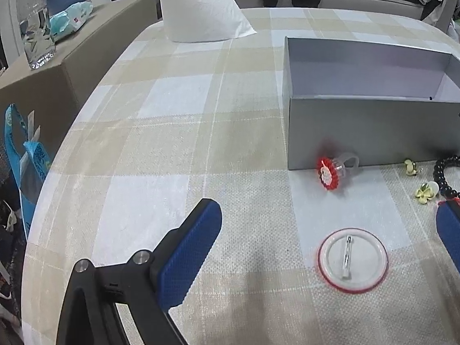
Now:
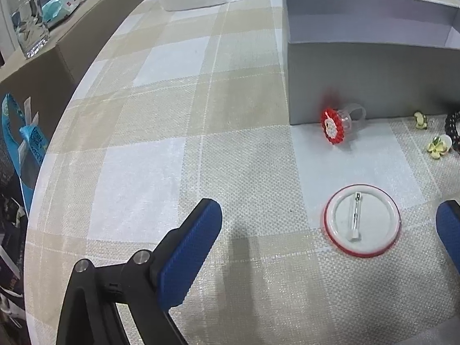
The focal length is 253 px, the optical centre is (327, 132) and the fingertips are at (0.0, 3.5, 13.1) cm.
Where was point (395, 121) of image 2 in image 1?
[386, 168]
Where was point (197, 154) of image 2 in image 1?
[200, 192]
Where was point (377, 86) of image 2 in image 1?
[370, 137]
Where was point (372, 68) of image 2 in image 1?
[365, 121]
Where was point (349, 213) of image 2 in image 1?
[341, 254]
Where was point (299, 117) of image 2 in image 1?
[297, 163]
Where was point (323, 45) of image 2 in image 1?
[322, 101]
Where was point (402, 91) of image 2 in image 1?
[394, 140]
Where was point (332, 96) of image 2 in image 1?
[328, 145]
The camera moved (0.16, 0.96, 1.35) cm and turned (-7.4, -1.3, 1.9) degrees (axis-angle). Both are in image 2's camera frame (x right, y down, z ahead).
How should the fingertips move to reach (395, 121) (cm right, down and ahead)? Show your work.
Match in image 1: (386, 168)
Lens distortion: too large to triangulate
Depth by eye ~ 18.3 cm
Right of the camera = (x - centre x) * depth / focal length = (395 - 327) * 18.3 / 253 = 4.9 cm
Down from the camera = (y - centre y) * depth / focal length = (121 - 132) * 18.3 / 253 = -0.8 cm
Offset = (right, down, depth) - fingertips = (4.9, -0.8, 18.3) - (0.0, 3.5, 13.1) = (4.9, -4.3, 5.2) cm
Between the fingers? no
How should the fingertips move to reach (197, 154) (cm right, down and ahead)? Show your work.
Match in image 1: (200, 192)
Lens distortion: large, but it has little effect on this depth
Without the rotation = (200, 192) rotated by (7.4, 1.3, -1.9) degrees = (211, 162)
Shift in x = 211 - 197 = 14 px
Pixels from centre = 211 - 327 = -116 px
Depth = (focal length * move right - pixels from centre * move ahead) / shift = (253 * 0.16 - (-116) * 1.35) / 14 = (40.48 - (-156.6)) / 14 = 197.08 / 14 = 14.1 cm
Right of the camera ~ -8.0 cm
Down from the camera ~ 1.3 cm
Offset = (right, down, depth) - fingertips = (-8.0, 1.3, 14.1) - (0.0, 3.5, 13.1) = (-8.0, -2.2, 1.0) cm
Between the fingers? no
